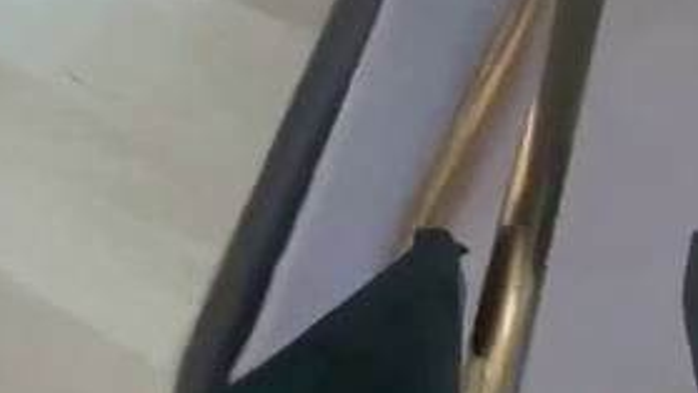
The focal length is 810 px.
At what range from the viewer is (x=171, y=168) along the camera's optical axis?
0.221 meters

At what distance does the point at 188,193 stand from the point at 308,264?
0.145ft

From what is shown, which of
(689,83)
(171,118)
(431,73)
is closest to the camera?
(689,83)

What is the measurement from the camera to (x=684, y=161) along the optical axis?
17.0 cm

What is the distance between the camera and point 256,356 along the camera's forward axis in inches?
7.51

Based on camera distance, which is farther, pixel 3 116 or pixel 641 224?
pixel 3 116

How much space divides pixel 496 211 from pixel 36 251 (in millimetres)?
127

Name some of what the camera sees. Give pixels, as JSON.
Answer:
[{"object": "gold spoon", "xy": [574, 81]}]

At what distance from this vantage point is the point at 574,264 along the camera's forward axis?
0.578 feet

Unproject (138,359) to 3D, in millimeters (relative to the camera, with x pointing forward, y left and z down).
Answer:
(218, 52, 41)

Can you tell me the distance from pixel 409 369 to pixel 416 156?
0.114 m

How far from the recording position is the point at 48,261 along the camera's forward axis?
23.2 cm

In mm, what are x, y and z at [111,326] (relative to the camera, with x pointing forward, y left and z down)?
(222, 60, 33)

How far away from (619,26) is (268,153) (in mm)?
90

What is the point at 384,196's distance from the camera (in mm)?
193

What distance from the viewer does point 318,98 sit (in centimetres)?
19.8

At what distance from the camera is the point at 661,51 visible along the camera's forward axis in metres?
0.174

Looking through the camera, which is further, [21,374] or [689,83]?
[21,374]
